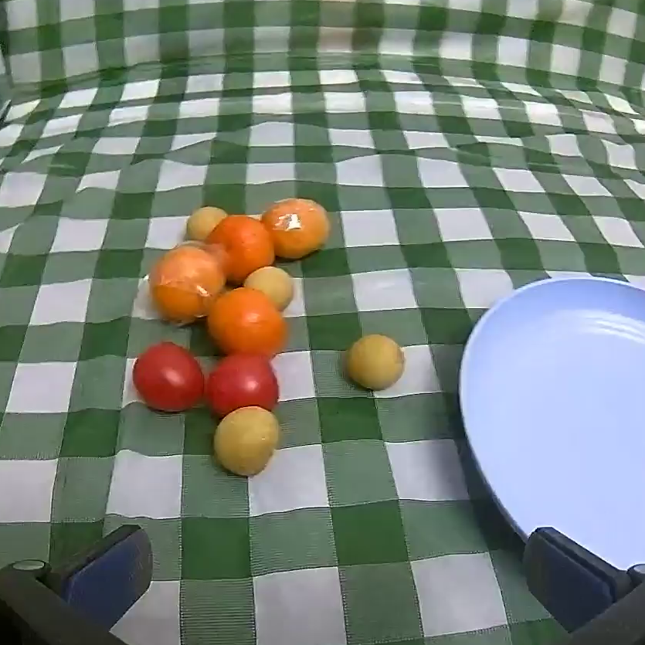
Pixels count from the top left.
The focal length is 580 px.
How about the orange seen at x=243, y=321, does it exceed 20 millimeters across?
Yes
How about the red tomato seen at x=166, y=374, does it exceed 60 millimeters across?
No
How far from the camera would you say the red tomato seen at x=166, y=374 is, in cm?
Approximately 24.4 centimeters
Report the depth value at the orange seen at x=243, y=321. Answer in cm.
Approximately 26.1 centimeters
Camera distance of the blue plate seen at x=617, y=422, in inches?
Approximately 10.6 inches
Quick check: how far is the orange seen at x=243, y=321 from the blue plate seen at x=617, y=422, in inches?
Approximately 7.5 inches
